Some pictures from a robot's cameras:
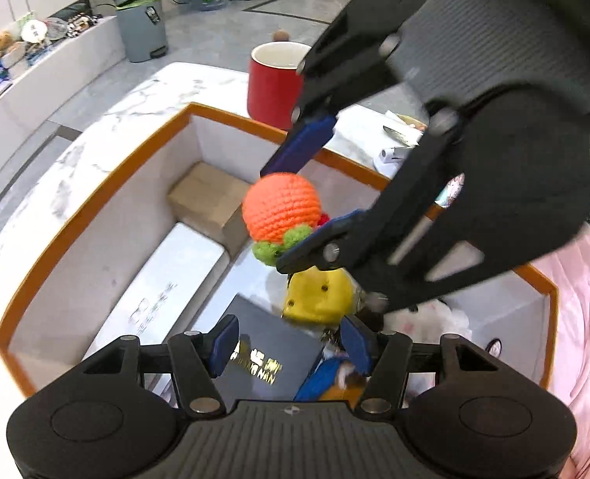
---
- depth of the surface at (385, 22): 0.11 meters
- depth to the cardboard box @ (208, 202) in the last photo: 0.23 meters
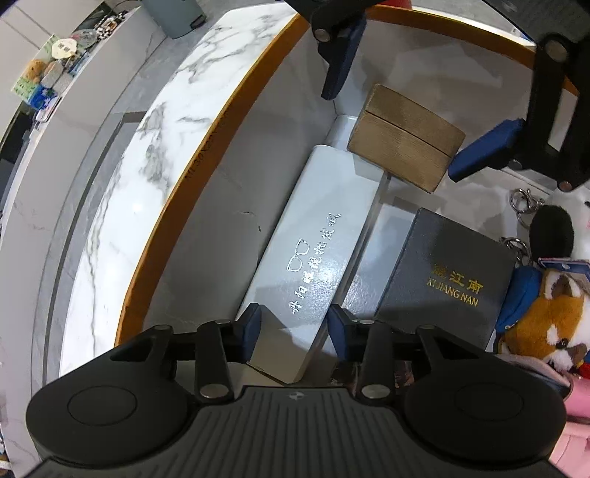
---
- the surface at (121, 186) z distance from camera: 0.29 meters
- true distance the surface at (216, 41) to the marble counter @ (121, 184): 0.26 meters
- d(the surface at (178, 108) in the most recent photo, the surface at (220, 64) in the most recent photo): 0.08 meters
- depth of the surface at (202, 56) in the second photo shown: 0.32 meters
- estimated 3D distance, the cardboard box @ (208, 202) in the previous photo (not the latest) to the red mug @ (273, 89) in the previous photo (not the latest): 0.17 meters
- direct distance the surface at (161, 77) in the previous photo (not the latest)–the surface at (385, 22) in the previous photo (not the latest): 0.44 meters
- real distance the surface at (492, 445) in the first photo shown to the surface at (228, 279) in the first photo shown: 0.23 meters
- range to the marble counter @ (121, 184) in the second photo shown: 0.29 meters
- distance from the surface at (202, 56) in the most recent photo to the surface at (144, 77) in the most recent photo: 1.05 meters
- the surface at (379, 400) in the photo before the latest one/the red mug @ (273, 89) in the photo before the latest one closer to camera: The surface at (379, 400) in the photo before the latest one
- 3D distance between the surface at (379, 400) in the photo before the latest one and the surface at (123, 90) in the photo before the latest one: 1.40 meters
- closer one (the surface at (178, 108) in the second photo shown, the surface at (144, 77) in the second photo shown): The surface at (178, 108) in the second photo shown
